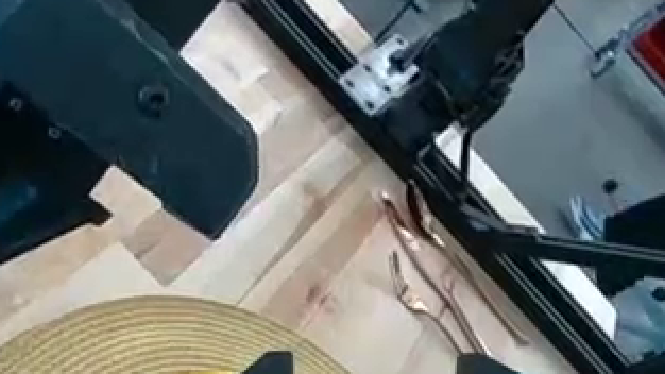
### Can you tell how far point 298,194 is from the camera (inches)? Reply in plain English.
Measured from the camera, point 298,194 is 23.5 inches away.

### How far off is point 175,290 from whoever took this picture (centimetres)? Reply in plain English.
From where the picture was taken, point 175,290 is about 44.8 centimetres away.

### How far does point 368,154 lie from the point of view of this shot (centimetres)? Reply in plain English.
The distance between the lens and point 368,154 is 71.4 centimetres.

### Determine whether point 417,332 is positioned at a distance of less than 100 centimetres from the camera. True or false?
True.

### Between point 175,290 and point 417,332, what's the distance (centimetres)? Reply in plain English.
The vector from point 175,290 to point 417,332 has a length of 23.8 centimetres.

